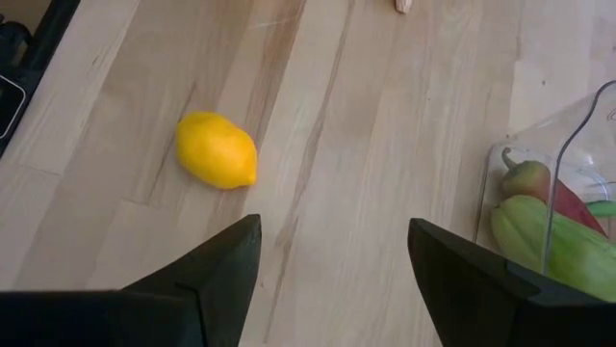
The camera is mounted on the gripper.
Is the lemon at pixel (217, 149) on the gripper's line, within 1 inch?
nope
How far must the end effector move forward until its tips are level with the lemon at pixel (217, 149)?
about 4.6 inches
